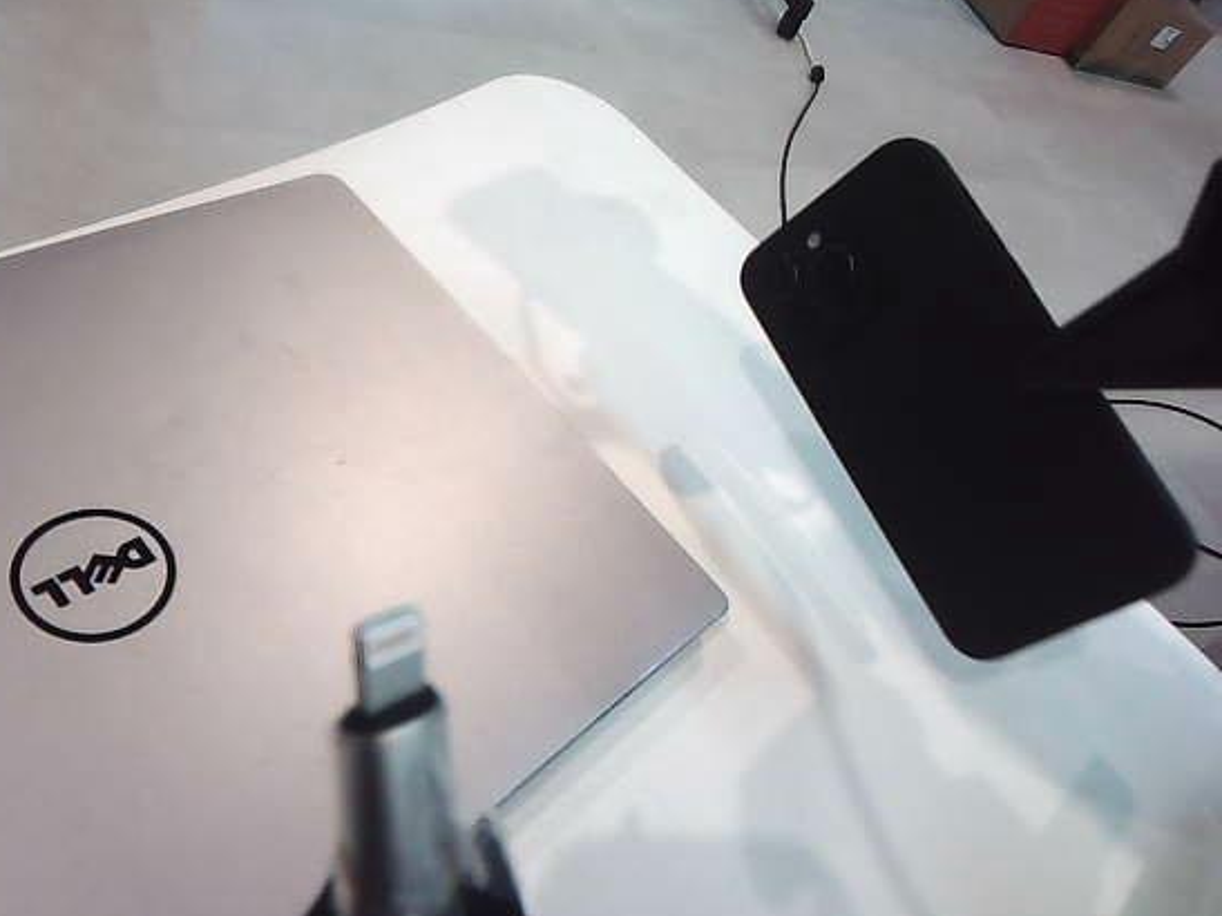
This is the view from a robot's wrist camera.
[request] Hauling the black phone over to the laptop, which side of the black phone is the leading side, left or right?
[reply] Left
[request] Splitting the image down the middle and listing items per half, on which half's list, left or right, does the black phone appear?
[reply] Right
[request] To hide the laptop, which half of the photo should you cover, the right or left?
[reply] Left
